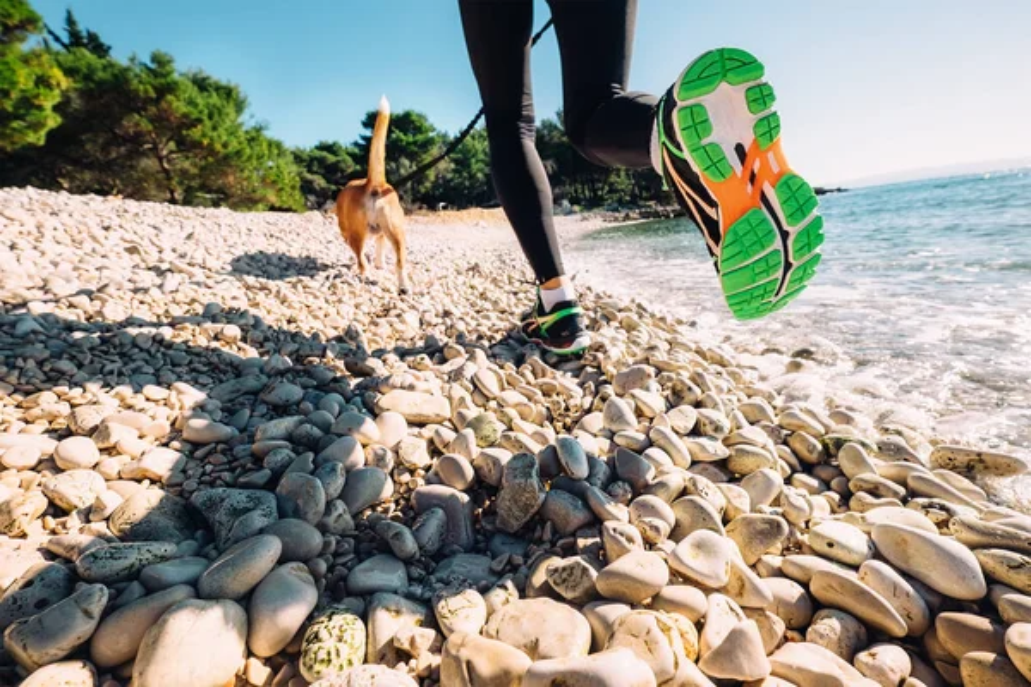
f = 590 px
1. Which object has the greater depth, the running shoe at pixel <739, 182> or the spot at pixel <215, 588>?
The running shoe at pixel <739, 182>.
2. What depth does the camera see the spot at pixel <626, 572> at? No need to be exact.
About 49 cm.
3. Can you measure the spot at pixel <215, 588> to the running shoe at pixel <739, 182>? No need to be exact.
About 59 cm.
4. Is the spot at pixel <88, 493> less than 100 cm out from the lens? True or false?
True.
